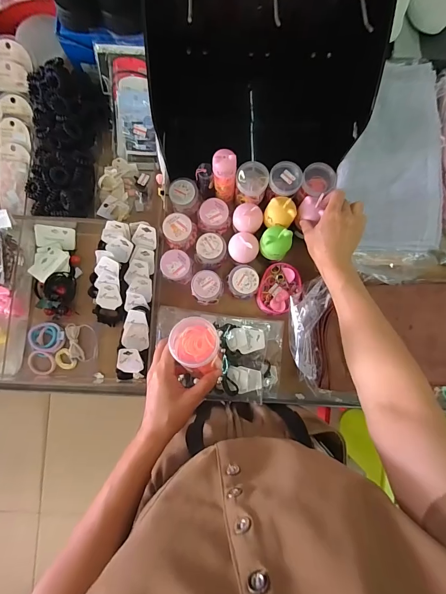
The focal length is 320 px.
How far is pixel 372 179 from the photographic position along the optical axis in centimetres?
53.1

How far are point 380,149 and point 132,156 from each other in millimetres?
456

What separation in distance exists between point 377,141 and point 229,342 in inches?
17.03

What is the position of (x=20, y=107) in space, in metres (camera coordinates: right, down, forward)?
(-0.364, -0.341, 0.567)

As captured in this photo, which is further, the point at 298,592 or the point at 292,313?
the point at 292,313

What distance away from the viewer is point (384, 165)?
0.535 m

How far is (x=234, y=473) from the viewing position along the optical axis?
0.295 m

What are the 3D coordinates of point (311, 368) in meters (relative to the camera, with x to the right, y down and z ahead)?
(0.152, 0.124, 0.546)

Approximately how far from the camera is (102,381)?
582 mm

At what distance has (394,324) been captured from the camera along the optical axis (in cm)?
60.0

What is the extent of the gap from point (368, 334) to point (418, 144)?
1.244 ft

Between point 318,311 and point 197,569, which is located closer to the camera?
point 197,569

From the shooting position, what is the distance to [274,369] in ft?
1.914

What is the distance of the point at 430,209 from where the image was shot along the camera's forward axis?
1.743 ft

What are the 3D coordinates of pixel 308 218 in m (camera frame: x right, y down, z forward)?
(0.144, -0.133, 0.531)

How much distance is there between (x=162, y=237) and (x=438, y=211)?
1.573 ft

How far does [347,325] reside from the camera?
41.5 cm

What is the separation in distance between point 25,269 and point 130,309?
8.20 inches

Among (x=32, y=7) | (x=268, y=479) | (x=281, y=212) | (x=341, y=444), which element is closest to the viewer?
(x=268, y=479)

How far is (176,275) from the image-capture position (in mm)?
561

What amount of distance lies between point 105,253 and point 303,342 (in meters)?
0.377

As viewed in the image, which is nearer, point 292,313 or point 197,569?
point 197,569

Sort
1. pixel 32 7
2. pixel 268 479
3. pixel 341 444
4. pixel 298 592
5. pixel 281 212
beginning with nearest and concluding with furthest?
pixel 298 592 < pixel 268 479 < pixel 341 444 < pixel 281 212 < pixel 32 7
